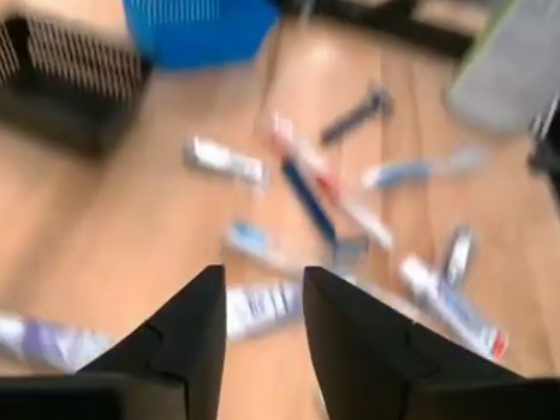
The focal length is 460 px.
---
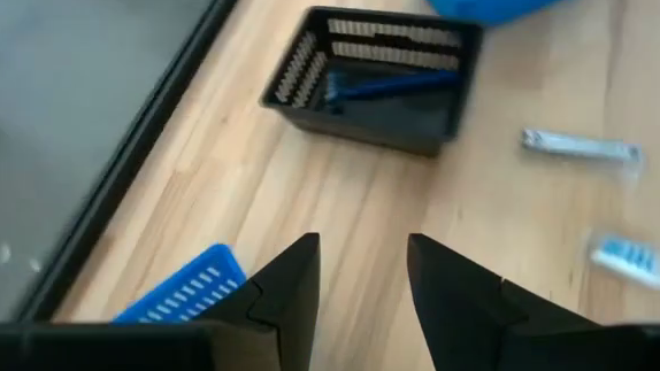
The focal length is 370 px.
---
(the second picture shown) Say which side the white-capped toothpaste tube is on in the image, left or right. right
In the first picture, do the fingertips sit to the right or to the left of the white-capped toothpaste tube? right
